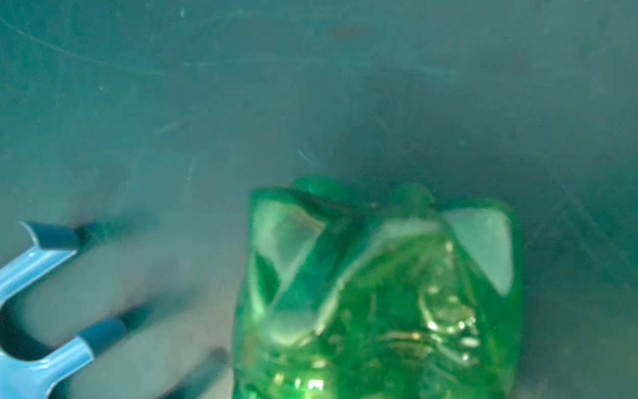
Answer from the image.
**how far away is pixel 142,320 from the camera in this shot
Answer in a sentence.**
It's roughly 12.5 centimeters from the lens.

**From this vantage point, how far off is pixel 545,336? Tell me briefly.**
Somewhere near 9.1 centimeters.

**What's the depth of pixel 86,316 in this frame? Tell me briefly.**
About 13.0 centimeters from the camera.

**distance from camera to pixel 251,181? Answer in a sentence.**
That's 11.3 centimeters.

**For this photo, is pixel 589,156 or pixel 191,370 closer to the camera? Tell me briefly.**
Pixel 589,156, I think.

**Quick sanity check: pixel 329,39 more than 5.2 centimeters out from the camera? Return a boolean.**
true

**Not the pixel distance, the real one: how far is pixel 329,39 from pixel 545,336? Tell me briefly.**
Approximately 10.4 centimeters.

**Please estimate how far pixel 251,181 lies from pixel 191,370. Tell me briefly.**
Best guess: 6.5 centimeters.

